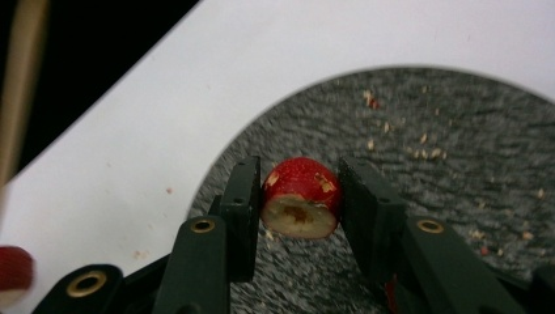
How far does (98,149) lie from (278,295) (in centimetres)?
28.7

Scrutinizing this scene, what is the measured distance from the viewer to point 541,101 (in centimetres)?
12.9

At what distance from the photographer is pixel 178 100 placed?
1.024 feet

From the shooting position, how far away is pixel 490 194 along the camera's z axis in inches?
4.99

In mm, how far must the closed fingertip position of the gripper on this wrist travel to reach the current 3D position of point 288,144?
80

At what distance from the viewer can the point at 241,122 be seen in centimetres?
24.7

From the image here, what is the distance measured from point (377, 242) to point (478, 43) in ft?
0.61

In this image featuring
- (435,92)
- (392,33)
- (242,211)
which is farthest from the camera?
(392,33)

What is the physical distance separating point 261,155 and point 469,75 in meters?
0.13

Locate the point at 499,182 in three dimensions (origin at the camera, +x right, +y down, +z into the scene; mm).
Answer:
(100, 12, 127)

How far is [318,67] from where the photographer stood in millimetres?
244

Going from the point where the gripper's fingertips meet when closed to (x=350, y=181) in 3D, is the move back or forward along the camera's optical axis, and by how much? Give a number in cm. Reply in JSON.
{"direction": "back", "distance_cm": 2.1}

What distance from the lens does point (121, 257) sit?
0.724 ft

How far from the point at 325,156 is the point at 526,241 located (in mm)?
101

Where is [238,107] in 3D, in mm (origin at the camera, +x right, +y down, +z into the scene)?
(-35, -44, 260)

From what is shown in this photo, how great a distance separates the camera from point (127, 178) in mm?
273

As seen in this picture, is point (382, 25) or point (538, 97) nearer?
point (538, 97)

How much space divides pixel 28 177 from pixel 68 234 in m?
0.17

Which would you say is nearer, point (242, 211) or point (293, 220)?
point (242, 211)

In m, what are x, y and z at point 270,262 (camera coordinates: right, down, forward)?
(-0.004, 0.058, 0.156)

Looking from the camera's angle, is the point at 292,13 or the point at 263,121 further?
the point at 292,13

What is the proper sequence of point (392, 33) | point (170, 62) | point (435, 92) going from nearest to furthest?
1. point (435, 92)
2. point (392, 33)
3. point (170, 62)

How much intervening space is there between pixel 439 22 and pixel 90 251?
334 mm

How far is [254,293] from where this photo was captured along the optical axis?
0.486ft

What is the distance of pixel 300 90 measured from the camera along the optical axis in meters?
0.20

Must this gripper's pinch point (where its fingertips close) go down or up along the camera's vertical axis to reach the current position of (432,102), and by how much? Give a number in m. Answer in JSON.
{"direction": "up", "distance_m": 0.037}

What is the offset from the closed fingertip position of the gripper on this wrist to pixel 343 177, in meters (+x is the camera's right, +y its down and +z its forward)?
(0.014, 0.001, -0.014)
